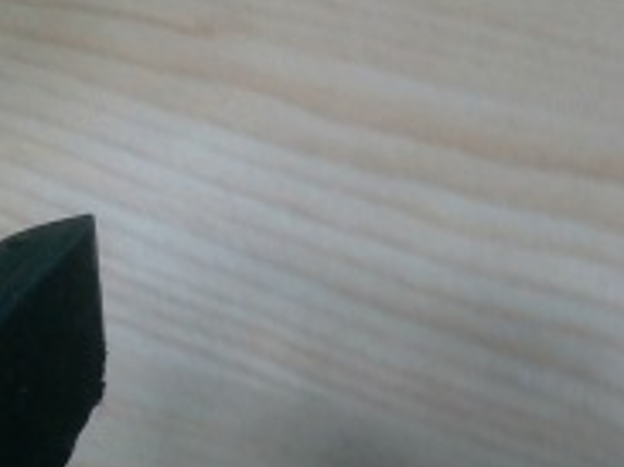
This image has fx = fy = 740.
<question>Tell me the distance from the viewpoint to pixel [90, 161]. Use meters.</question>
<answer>~0.174 m</answer>
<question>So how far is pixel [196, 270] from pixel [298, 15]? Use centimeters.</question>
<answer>~8.1 cm</answer>
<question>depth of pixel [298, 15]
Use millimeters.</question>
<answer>~198 mm</answer>
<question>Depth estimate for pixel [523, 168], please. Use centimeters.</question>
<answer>~17.0 cm</answer>
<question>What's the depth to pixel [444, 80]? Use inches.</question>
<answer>~7.3 in</answer>
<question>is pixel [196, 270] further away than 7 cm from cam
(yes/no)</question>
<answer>yes</answer>
